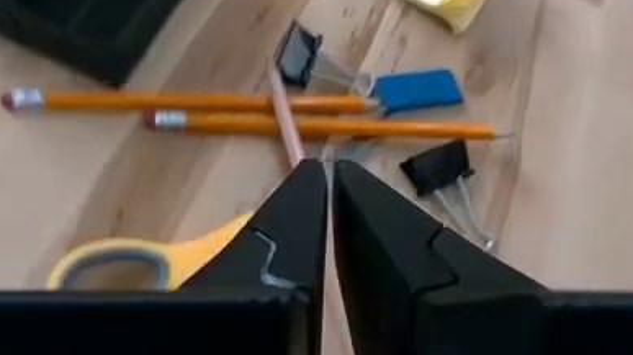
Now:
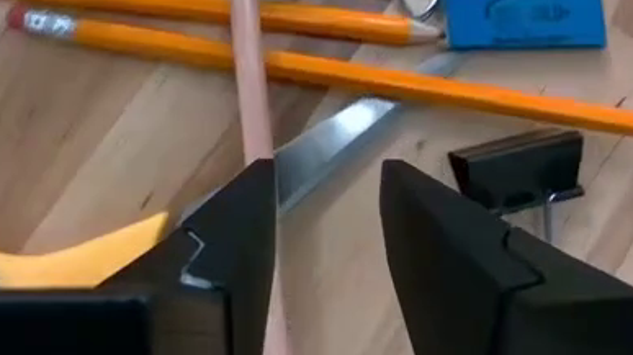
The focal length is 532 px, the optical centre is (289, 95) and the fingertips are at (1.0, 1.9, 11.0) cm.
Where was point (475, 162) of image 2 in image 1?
[416, 164]
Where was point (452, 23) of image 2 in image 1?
[384, 97]
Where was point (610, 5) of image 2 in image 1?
[460, 81]
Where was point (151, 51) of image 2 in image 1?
[228, 129]
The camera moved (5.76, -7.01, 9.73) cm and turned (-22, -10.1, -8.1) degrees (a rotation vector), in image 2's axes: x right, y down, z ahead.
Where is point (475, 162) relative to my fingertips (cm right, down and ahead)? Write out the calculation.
In image 1: (416, 164)
Lens distortion: small
Corrected for the turn = (416, 164) rotated by (22, 10.1, 8.1) degrees = (528, -19)
Shift in y = -19 - 162 = -181 px
Pixels from centre = -19 - 95 = -114 px
Depth = (focal length * move down - pixels from centre * move ahead) / shift = (532 * (-7.01) - (-114) * 9.73) / (-181) = (-3729.32 - (-1109.22)) / (-181) = -2620.1 / (-181) = 14.5 cm
Right of the camera = (x - centre x) * depth / focal length = (475 - 289) * 14.5 / 532 = 5.1 cm
Down from the camera = (y - centre y) * depth / focal length = (162 - 95) * 14.5 / 532 = 1.8 cm
From the fingertips = (right, down, depth) - fingertips = (5.1, 1.8, 14.5) - (1.0, 1.9, 11.0) = (4.1, -0.1, 3.5) cm
If I closed now, would that point be between the fingertips? no
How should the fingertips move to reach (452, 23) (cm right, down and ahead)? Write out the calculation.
In image 1: (384, 97)
Lens distortion: small
Corrected for the turn = (384, 97) rotated by (22, 10.1, 8.1) degrees = (511, -100)
Shift in y = -100 - 23 = -123 px
Pixels from centre = -100 - 95 = -195 px
Depth = (focal length * move down - pixels from centre * move ahead) / shift = (532 * (-7.01) - (-195) * 9.73) / (-123) = (-3729.32 - (-1897.35)) / (-123) = -1831.97 / (-123) = 14.9 cm
Right of the camera = (x - centre x) * depth / focal length = (452 - 289) * 14.9 / 532 = 4.6 cm
Down from the camera = (y - centre y) * depth / focal length = (23 - 95) * 14.9 / 532 = -2.0 cm
From the fingertips = (right, down, depth) - fingertips = (4.6, -2.0, 14.9) - (1.0, 1.9, 11.0) = (3.6, -3.9, 3.9) cm
If I closed now, would that point be between the fingertips? no
